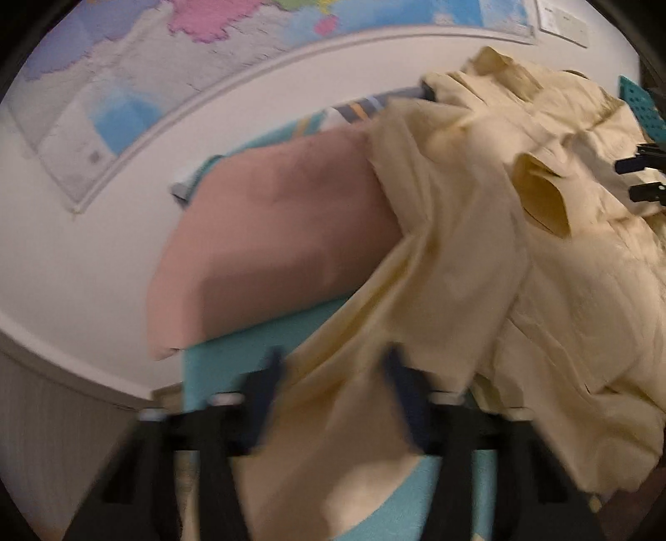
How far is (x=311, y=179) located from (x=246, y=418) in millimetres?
197

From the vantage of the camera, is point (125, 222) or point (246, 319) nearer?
point (246, 319)

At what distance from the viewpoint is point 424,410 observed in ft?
0.229

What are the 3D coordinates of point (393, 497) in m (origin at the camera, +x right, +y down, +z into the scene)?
(0.036, 0.126, 0.109)

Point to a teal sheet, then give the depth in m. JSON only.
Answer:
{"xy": [233, 354], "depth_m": 0.192}

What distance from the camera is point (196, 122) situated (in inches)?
10.53

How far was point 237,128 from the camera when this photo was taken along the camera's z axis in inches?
11.68

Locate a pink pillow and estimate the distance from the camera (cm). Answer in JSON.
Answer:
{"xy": [271, 232], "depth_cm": 20.0}

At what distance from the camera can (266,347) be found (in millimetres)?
188

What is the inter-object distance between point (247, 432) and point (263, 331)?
0.135 meters

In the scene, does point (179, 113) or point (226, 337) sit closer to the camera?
point (226, 337)

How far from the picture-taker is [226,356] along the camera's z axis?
0.193 metres

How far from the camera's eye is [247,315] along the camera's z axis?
0.649ft

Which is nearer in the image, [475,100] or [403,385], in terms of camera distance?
[403,385]

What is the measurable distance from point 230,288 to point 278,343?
0.198 feet

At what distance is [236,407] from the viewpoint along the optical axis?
0.236 feet

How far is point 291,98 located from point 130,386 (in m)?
1.270

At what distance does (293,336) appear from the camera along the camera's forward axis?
18.7 centimetres

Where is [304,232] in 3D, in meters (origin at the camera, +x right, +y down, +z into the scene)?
(-0.021, -0.040, 0.191)
